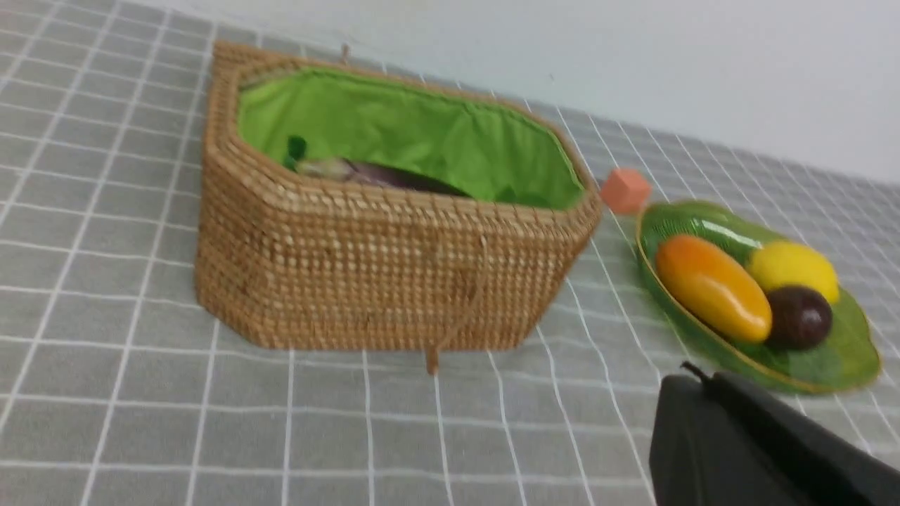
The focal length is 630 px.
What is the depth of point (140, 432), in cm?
35.1
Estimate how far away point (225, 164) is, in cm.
35.2
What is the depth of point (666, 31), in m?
0.826
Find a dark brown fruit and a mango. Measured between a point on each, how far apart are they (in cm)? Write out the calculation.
Dark brown fruit: at (801, 310), depth ≈ 56.3 cm
Mango: at (707, 282), depth ≈ 56.0 cm
Difference in the image plane ≈ 8.7 cm
Depth difference = 56.3 − 56.0 = 0.3 cm
Straight-line distance = √(difference in the image plane² + depth difference²) = √(8.7² + 0.3²) = 8.7 cm
